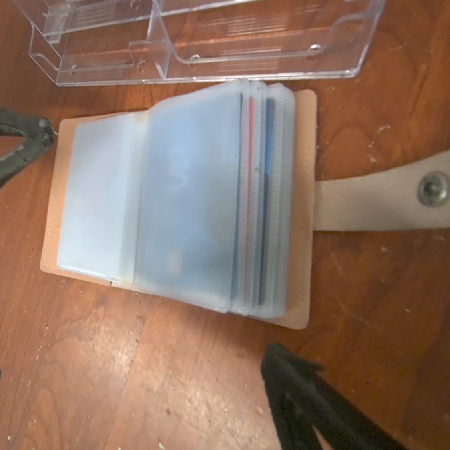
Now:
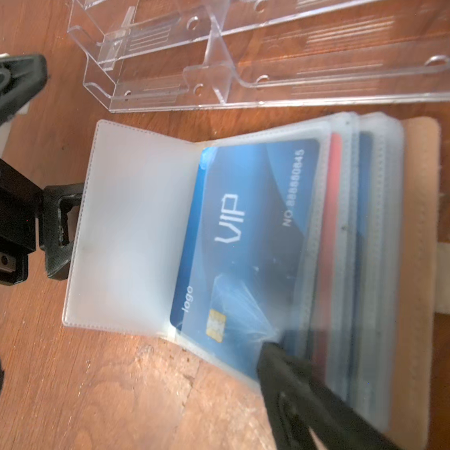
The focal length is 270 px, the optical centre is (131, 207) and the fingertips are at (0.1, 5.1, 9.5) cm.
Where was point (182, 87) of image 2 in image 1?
[127, 63]
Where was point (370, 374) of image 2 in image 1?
[274, 277]
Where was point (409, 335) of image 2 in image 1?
[298, 249]
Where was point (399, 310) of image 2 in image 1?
[293, 232]
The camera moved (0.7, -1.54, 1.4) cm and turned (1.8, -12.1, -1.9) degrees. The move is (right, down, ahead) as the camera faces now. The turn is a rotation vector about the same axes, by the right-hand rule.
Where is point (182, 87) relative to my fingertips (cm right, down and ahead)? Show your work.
Match in image 1: (127, 63)
Lens distortion: small, but non-square pixels can throw off triangulation
Depth ≈ 16.7 cm
Right of the camera ≈ 3.2 cm
Down from the camera ≈ -6.9 cm
From the fingertips = (right, down, depth) - fingertips = (3.2, -6.9, 16.7) - (0.1, 5.1, 9.5) = (3.1, -12.0, 7.2) cm
If I closed now, would that point be between the fingertips? no
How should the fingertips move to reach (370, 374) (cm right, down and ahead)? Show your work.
Match in image 1: (274, 277)
Lens distortion: small
Without the rotation = (274, 277) rotated by (-1.8, 12.1, 1.9) degrees = (356, 304)
Disparity in y = 304 - 374 = -70 px
Pixels from centre = 304 - 207 = 97 px
Depth = (focal length × move down - pixels from centre × move ahead) / disparity = (270 × (-1.54) - 97 × 1.4) / (-70) = (-415.8 - 135.8) / (-70) = -551.6 / (-70) = 7.9 cm
Right of the camera ≈ 7.0 cm
Down from the camera ≈ 4.6 cm
From the fingertips = (right, down, depth) - fingertips = (7.0, 4.6, 7.9) - (0.1, 5.1, 9.5) = (6.9, -0.5, -1.6) cm
If I closed now, would that point be between the fingertips? no
